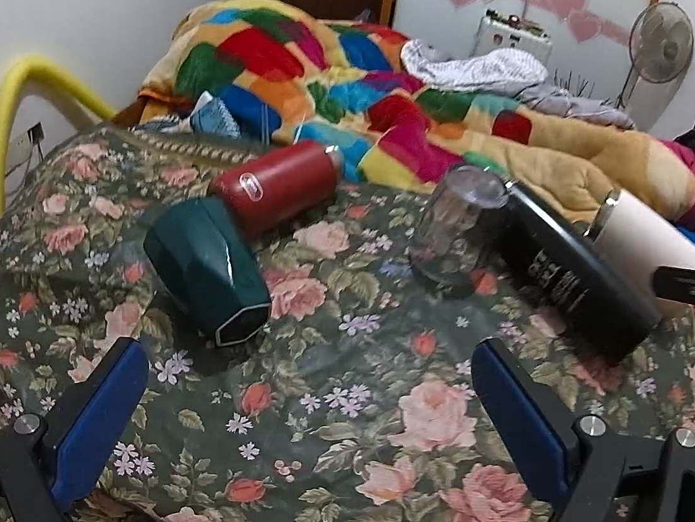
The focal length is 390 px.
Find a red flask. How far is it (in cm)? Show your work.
Position in the image: (264, 193)
Edge pixels: (265, 155), (295, 215)
Apparent span = sqrt((295 - 265)**2 + (215 - 155)**2) = 67 px
Physical span ~ 5.7 cm
Distance from the camera = focal length * physical span / apparent span = 390 * 5.7 / 67 = 33.2 cm
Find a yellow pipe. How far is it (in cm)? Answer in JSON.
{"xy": [31, 66], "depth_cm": 90.5}
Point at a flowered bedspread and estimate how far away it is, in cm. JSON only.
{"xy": [324, 479], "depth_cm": 19.5}
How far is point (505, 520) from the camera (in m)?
0.169
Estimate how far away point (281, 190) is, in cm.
32.0
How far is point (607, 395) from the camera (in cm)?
22.7
